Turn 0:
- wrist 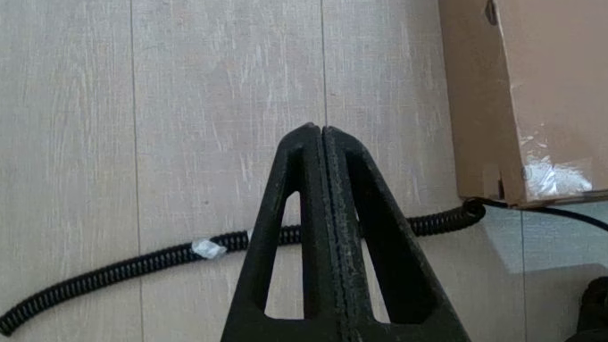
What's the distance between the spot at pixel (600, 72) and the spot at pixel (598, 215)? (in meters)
~0.190 meters

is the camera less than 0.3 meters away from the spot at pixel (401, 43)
no

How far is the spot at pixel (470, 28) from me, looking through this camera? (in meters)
~0.544 meters

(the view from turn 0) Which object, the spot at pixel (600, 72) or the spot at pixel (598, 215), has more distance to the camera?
the spot at pixel (598, 215)

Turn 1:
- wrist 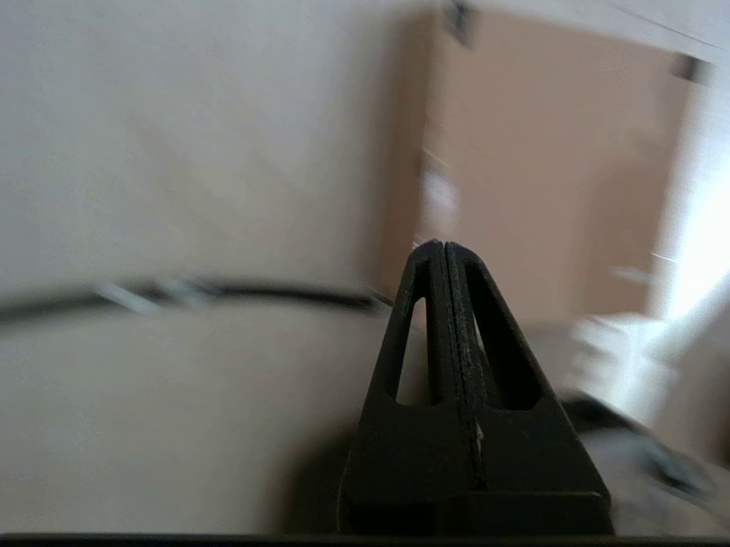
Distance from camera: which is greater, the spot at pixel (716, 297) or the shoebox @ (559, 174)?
the spot at pixel (716, 297)

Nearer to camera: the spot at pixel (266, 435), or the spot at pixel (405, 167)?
the spot at pixel (405, 167)

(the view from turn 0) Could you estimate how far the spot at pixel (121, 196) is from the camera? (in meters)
~0.594 meters

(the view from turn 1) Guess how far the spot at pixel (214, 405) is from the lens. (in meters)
~0.613 meters

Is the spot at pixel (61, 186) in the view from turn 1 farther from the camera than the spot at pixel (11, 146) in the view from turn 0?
no

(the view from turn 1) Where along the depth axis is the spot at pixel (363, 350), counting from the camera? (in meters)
~0.655 meters

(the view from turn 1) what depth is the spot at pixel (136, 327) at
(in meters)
~0.557 meters

